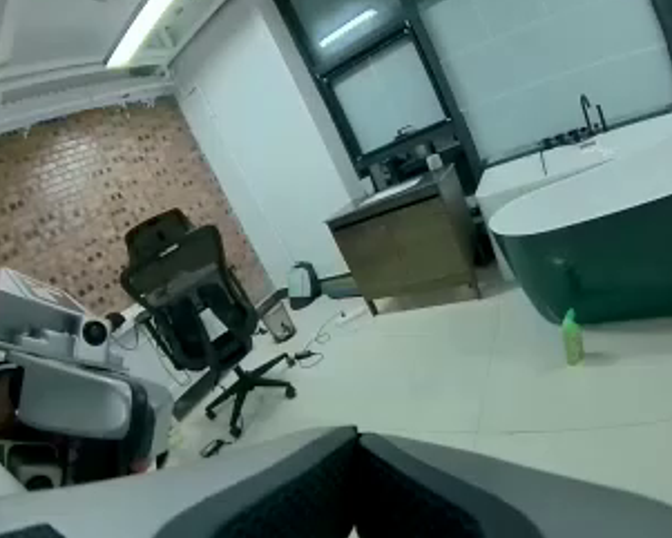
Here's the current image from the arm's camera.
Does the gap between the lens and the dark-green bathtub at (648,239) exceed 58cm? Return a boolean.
True
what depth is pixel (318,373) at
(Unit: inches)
~76.4in.
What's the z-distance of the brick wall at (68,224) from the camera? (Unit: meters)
~2.170m.
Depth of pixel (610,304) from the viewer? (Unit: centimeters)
~108.5cm.
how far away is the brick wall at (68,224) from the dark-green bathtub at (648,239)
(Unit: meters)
~3.316m.
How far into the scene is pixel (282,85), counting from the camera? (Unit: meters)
~2.437m.
